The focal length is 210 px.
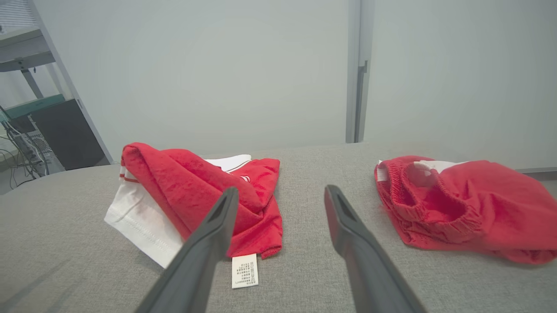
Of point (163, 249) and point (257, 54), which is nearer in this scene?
point (163, 249)

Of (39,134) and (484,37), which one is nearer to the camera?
(484,37)

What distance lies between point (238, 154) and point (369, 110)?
491mm

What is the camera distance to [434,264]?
199 millimetres

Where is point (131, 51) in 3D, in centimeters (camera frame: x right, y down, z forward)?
(-47.2, -33.7, 67.6)

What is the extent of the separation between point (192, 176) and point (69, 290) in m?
0.188

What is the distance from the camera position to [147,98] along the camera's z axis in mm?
747

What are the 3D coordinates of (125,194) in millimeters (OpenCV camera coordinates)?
(-156, 39, 217)

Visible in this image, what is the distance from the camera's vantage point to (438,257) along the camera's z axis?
0.204 meters

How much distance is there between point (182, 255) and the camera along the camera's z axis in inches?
2.64

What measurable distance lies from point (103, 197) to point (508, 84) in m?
1.107

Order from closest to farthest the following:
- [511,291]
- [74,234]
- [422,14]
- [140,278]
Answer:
[511,291], [140,278], [74,234], [422,14]

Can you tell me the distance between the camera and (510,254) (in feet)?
0.634

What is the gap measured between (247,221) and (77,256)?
0.724 ft

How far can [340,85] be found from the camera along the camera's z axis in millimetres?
695

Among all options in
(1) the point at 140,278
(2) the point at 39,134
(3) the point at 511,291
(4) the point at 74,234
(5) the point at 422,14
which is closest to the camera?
(3) the point at 511,291

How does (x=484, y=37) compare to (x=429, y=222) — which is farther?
(x=484, y=37)

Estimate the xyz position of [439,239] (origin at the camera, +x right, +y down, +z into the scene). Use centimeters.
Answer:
(15.8, 8.2, 20.9)

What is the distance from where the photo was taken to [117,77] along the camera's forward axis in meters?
0.718

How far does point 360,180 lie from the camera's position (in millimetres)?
329

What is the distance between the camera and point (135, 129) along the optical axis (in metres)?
0.805

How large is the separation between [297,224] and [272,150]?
233 mm

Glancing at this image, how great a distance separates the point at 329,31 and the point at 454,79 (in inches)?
16.56
